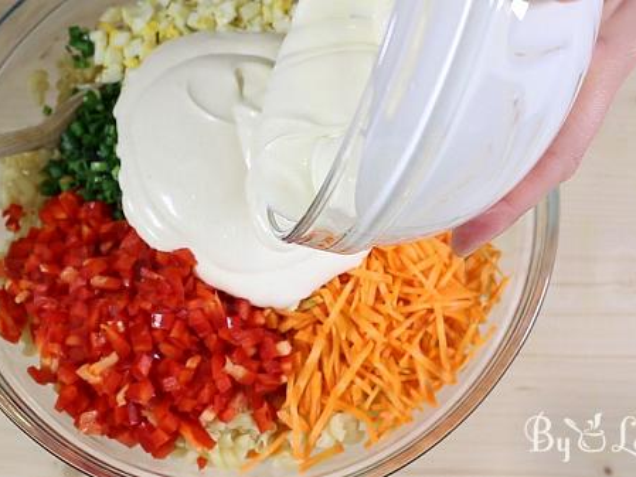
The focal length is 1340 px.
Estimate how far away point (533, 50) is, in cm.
44.0
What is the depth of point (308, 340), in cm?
57.9
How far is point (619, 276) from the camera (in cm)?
63.4
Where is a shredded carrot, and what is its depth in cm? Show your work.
Location: (384, 338)
Edges: (262, 457), (492, 245)
Span in pixels = √((492 - 262)² + (457 - 245)²) = 313 px
True span ≈ 13.5 cm
Depth = focal length · true span / span in pixels = 1340 · 13.5 / 313 = 57.8 cm
